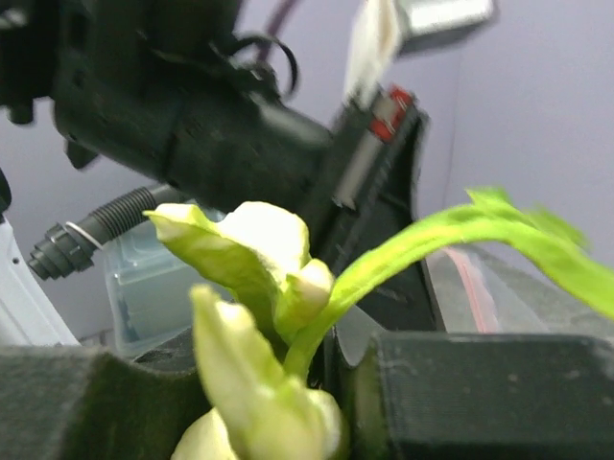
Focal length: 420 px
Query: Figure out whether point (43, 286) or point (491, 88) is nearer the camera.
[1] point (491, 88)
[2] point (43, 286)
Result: 2
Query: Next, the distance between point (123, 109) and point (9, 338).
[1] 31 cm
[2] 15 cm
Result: 1
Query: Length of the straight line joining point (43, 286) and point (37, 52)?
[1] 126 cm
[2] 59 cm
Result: 2
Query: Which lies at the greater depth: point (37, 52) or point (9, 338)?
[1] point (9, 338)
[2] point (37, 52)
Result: 1
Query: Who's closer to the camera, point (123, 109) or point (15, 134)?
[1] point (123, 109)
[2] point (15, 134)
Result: 1
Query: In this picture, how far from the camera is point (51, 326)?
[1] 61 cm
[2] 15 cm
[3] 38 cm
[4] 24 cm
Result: 3
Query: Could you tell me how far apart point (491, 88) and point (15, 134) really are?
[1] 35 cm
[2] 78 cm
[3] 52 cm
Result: 2
